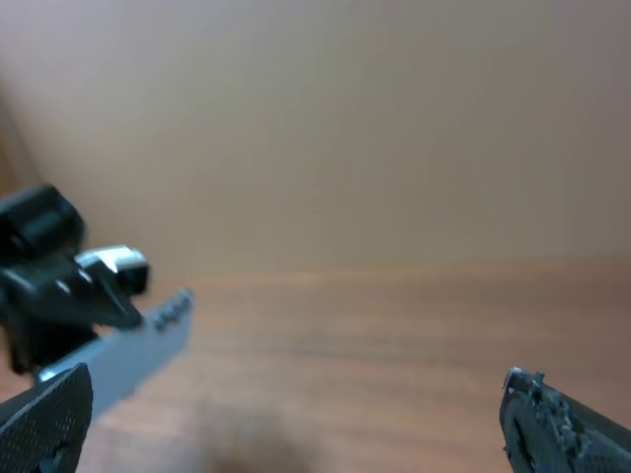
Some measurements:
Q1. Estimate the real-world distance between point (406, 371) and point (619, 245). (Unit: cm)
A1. 32.8 centimetres

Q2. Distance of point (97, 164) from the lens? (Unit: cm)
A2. 86.1 centimetres

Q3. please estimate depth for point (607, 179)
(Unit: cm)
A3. 51.6 centimetres

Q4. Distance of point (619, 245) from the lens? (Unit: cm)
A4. 54.2 centimetres

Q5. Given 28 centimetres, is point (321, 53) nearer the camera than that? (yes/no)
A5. No

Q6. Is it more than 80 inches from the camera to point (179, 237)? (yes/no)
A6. No

